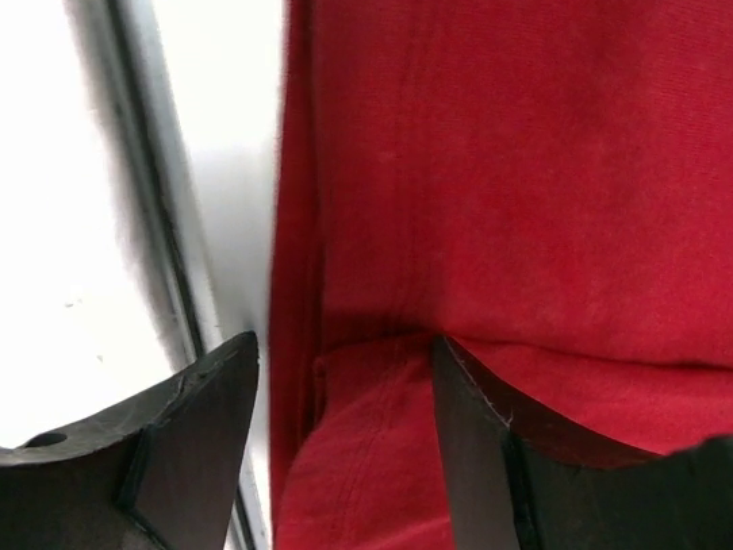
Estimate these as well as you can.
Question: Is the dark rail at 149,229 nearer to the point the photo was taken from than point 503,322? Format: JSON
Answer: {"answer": true}

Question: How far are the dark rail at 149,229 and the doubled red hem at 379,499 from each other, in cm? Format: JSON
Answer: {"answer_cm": 11.6}

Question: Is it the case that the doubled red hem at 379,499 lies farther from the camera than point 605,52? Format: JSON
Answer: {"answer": true}

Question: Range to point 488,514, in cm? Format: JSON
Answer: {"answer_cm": 7.8}

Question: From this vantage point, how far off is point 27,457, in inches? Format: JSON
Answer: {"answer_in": 2.3}

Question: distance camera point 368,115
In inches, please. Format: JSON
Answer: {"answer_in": 4.4}

